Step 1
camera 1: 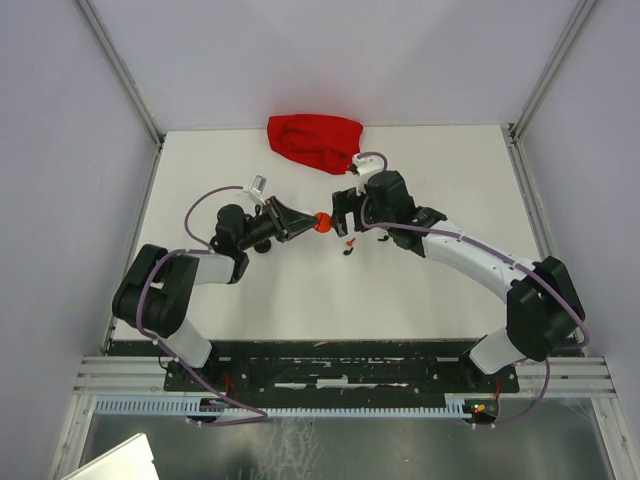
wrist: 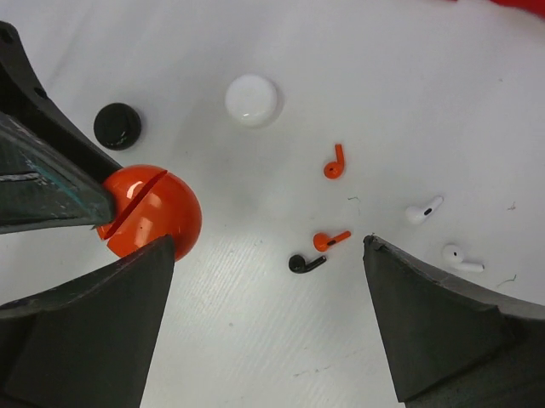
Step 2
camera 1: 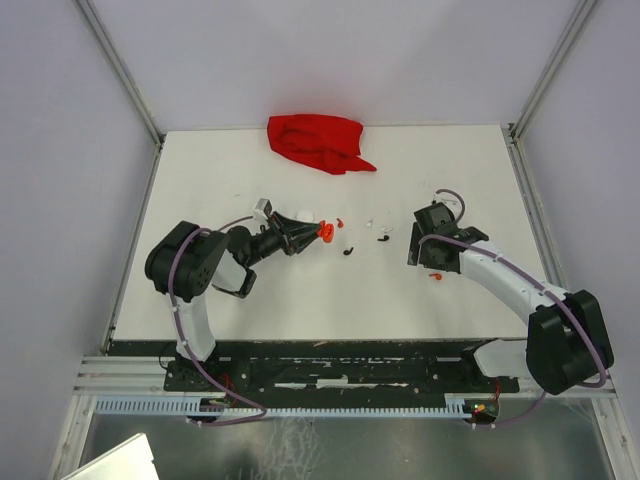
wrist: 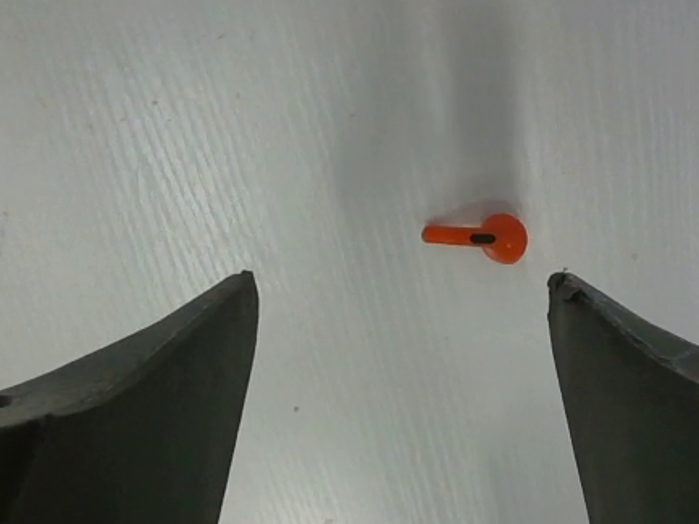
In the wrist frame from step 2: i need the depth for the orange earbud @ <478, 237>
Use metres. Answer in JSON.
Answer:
{"result_m": 0.196}
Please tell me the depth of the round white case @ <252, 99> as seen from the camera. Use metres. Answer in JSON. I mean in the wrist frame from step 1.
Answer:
{"result_m": 0.300}
